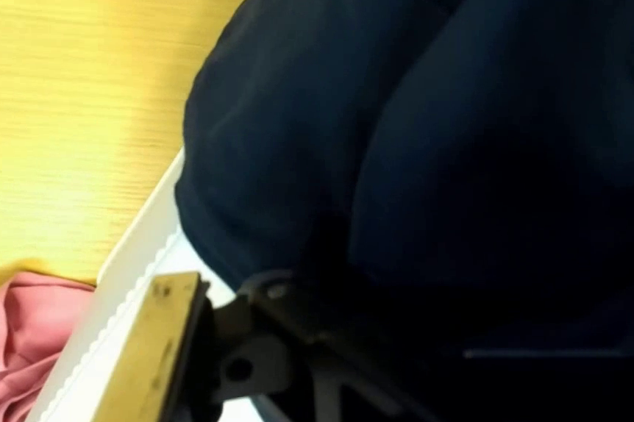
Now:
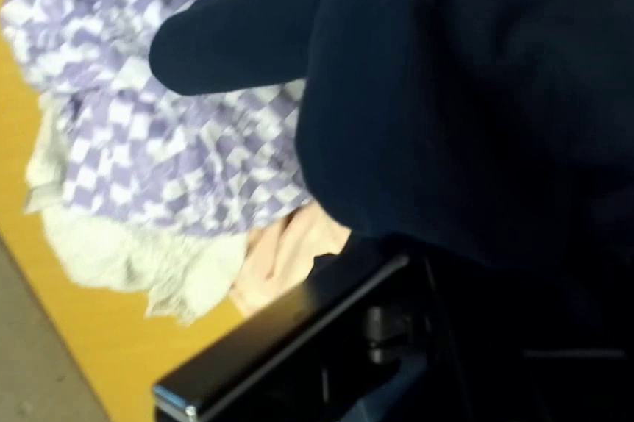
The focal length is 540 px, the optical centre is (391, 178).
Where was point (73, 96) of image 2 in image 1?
out of view
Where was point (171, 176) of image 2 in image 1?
out of view
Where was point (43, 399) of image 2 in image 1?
out of view
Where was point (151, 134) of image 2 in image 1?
out of view
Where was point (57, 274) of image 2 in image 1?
out of view
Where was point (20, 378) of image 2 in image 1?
out of view
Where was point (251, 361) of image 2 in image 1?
on the gripper
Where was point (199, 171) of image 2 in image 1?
out of view
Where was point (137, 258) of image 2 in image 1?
out of view
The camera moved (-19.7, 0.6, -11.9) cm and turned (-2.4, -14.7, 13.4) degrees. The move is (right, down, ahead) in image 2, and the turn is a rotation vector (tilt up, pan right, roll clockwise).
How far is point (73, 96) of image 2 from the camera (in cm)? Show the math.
In image 1: out of view, so can't triangulate
Depth by eye ≈ 35.5 cm
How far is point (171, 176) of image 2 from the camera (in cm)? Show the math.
In image 1: out of view, so can't triangulate
Depth by eye ≈ 35.7 cm
